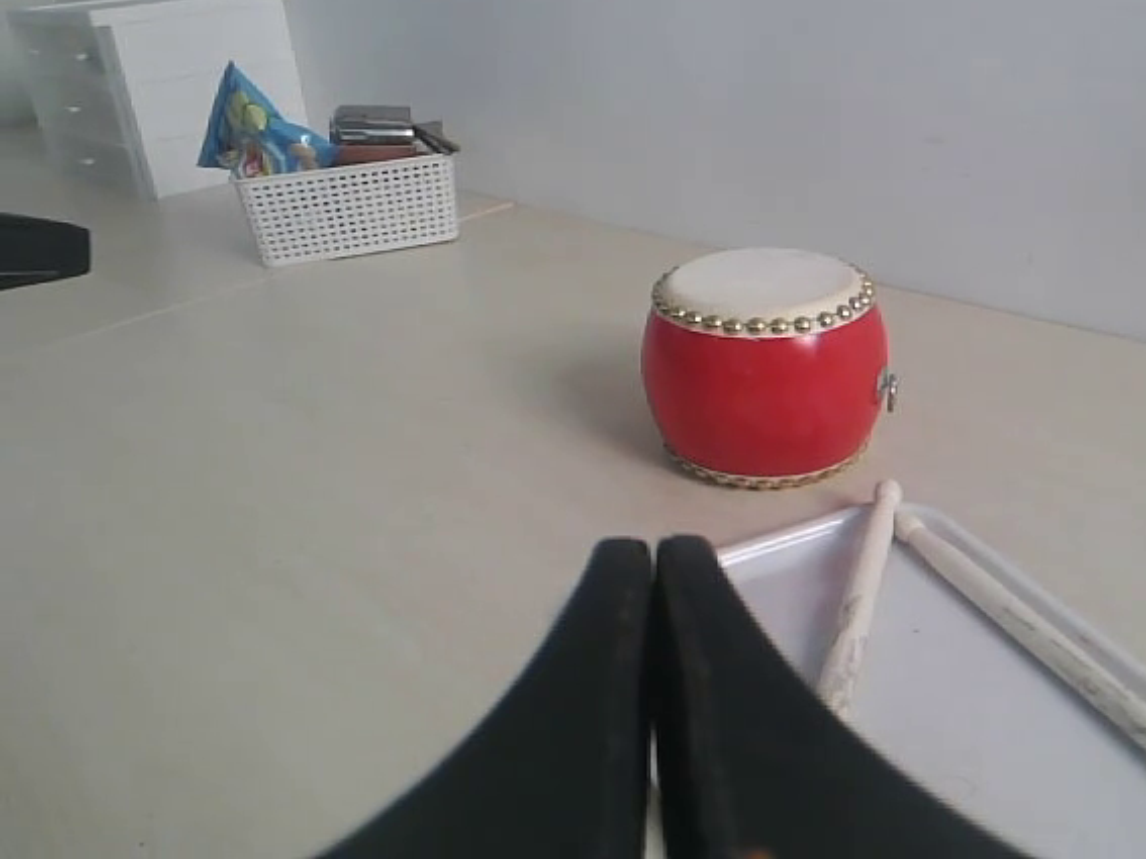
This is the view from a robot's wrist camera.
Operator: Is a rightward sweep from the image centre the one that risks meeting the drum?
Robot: Yes
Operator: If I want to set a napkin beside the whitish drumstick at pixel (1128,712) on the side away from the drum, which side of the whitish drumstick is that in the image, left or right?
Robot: Right
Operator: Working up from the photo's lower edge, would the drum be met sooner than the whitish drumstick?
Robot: No
